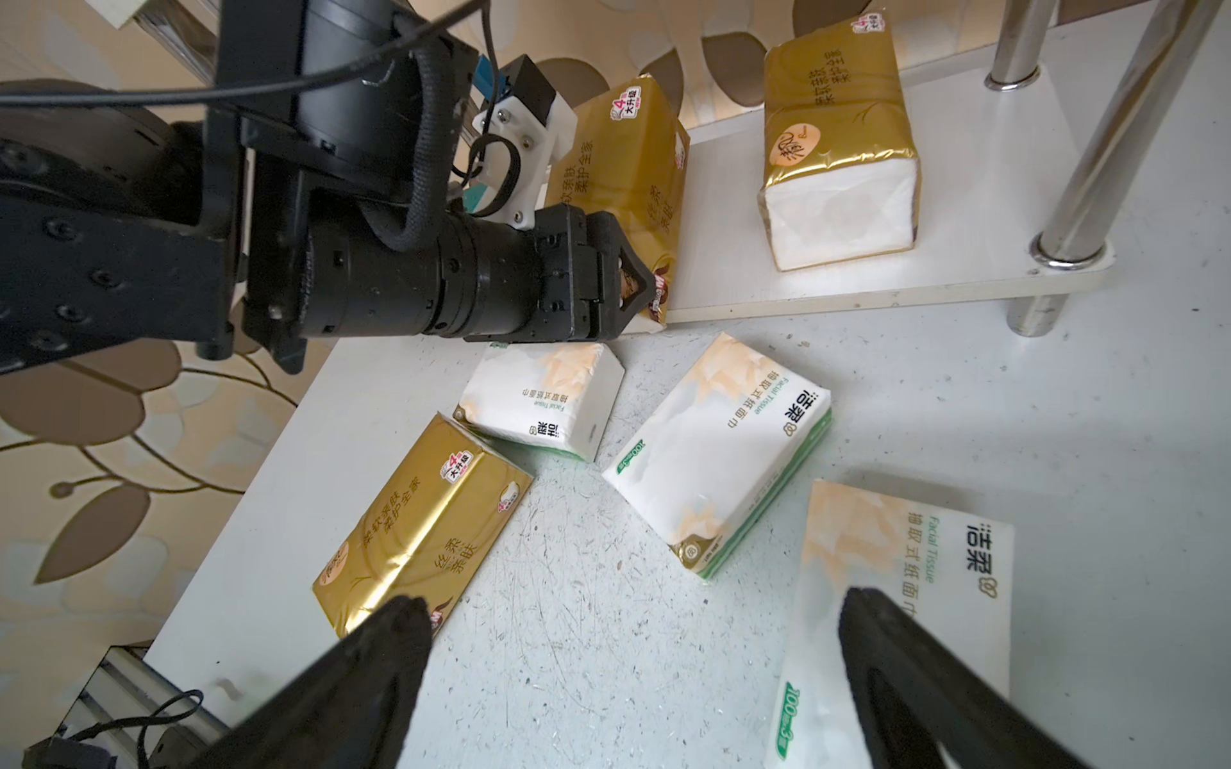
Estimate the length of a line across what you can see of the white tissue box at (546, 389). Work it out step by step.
True span ≈ 13.8 cm
Edges: (475, 371), (612, 407)
Span in the image = √((612 - 475)² + (407 - 371)²) = 142 px
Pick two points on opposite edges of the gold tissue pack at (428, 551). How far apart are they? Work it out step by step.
True span ≈ 10.0 cm
Edges: (369, 508), (469, 581)
Span in the image = √((469 - 369)² + (581 - 508)²) = 124 px
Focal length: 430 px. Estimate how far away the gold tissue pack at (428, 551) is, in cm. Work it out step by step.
Depth = focal length · true span / span in the image = 430 · 10.0 / 124 = 34.7 cm
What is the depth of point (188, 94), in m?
0.12
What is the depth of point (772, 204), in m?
0.27
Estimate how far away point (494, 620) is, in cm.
34.5
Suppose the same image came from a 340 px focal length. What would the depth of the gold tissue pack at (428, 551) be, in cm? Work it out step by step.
Depth = focal length · true span / span in the image = 340 · 10.0 / 124 = 27.4 cm
